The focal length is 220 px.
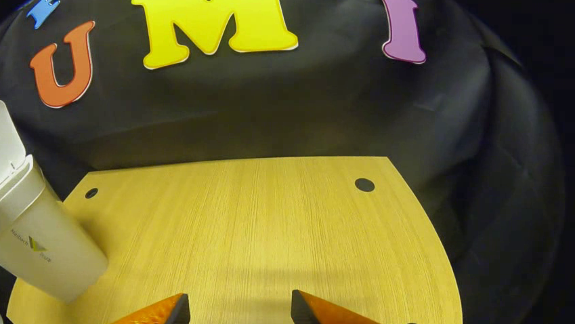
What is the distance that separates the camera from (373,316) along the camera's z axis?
0.26 metres

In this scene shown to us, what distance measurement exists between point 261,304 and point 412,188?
74.3 centimetres

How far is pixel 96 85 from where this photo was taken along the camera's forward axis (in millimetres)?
396

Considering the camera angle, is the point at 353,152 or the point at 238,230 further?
the point at 353,152

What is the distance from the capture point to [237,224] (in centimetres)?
42.8

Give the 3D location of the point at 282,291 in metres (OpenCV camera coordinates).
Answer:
(0.001, 0.237, 0.302)

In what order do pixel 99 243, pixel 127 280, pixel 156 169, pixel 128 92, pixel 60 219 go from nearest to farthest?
pixel 60 219 → pixel 127 280 → pixel 99 243 → pixel 128 92 → pixel 156 169

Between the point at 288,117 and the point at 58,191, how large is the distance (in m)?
1.02

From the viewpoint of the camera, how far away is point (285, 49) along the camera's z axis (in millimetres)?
442

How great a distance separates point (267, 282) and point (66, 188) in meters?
0.95

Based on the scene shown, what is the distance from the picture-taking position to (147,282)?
28.2 cm

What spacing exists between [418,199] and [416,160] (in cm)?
24.9

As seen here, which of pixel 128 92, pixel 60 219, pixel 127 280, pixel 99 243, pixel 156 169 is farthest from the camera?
pixel 156 169

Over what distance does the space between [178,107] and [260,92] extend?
210 millimetres

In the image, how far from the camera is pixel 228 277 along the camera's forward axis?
0.32 metres

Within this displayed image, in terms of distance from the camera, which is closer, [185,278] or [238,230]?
[185,278]

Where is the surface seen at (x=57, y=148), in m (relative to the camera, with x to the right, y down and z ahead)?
(-0.806, -0.121, 0.459)

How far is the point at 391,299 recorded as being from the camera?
28.2cm

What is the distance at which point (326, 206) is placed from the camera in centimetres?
48.4

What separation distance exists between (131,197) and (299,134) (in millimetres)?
512

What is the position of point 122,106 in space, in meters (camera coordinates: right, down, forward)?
(-0.429, -0.199, 0.455)

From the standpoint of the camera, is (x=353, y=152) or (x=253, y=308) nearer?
(x=253, y=308)

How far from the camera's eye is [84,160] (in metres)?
0.53
